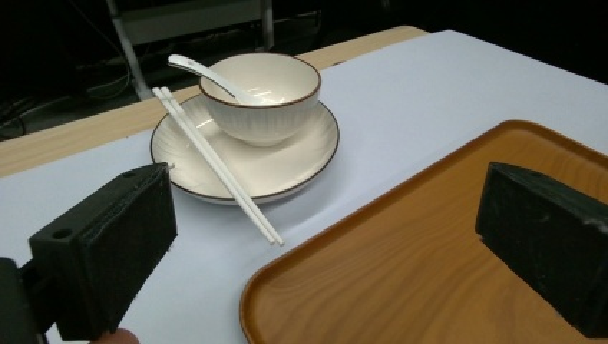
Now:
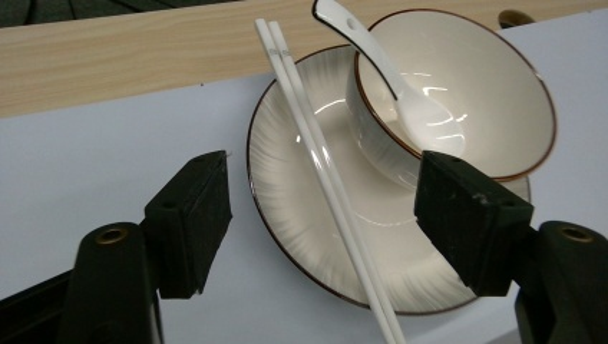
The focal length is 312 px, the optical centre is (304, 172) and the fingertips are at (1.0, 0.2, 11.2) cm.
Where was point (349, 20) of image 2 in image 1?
[189, 61]
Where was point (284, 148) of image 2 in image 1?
[182, 150]
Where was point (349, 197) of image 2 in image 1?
[226, 164]
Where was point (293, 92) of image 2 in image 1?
[177, 114]
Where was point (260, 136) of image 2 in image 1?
[161, 143]
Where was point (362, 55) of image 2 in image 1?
[202, 76]
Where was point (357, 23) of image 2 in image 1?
[195, 63]
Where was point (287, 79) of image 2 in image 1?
[173, 109]
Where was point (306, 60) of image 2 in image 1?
[187, 102]
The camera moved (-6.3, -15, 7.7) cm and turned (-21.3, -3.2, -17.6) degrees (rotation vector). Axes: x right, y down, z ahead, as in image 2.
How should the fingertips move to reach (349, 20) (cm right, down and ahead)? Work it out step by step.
In image 1: (189, 61)
Lens distortion: small
With the camera's turn undone = (189, 61) rotated by (21.3, 3.2, 17.6) degrees = (249, -131)
Disparity in y = -131 - 20 = -151 px
Pixels from centre = -131 - 172 = -303 px
Depth = (focal length × move down - pixels from centre × move ahead) / disparity = (312 × (-15) - (-303) × 7.7) / (-151) = (-4680 - (-2333.1)) / (-151) = -2346.9 / (-151) = 15.5 cm
Right of the camera = (x - centre x) × depth / focal length = (349 - 304) × 15.5 / 312 = 2.2 cm
Down from the camera = (y - centre y) × depth / focal length = (20 - 172) × 15.5 / 312 = -7.6 cm
From the fingertips = (right, down, depth) - fingertips = (2.2, -7.6, 15.5) - (1.0, 0.2, 11.2) = (1.2, -7.8, 4.3) cm
If I closed now, would that point be between the fingertips? no
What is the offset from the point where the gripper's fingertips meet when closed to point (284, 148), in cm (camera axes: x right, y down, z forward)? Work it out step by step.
In image 1: (182, 150)
Lens distortion: small
With the camera's turn undone = (182, 150) rotated by (21.3, 3.2, 17.6) degrees = (220, -11)
Disparity in y = -11 - 148 = -159 px
Pixels from centre = -11 - 172 = -183 px
Depth = (focal length × move down - pixels from centre × move ahead) / disparity = (312 × (-15) - (-183) × 7.7) / (-159) = (-4680 - (-1409.1)) / (-159) = -3270.9 / (-159) = 20.6 cm
Right of the camera = (x - centre x) × depth / focal length = (284 - 304) × 20.6 / 312 = -1.3 cm
Down from the camera = (y - centre y) × depth / focal length = (148 - 172) × 20.6 / 312 = -1.6 cm
From the fingertips = (right, down, depth) - fingertips = (-1.3, -1.6, 20.6) - (1.0, 0.2, 11.2) = (-2.3, -1.8, 9.4) cm
If I closed now, would that point be between the fingertips? no
